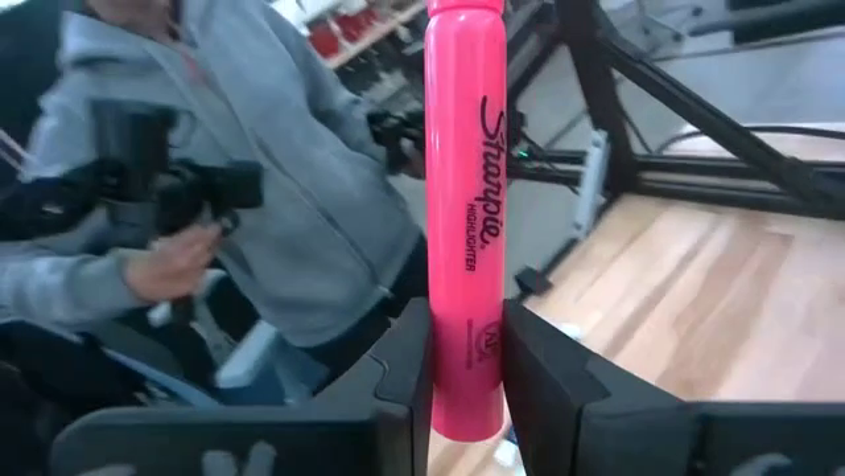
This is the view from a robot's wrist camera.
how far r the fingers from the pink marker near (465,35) 64 millimeters.
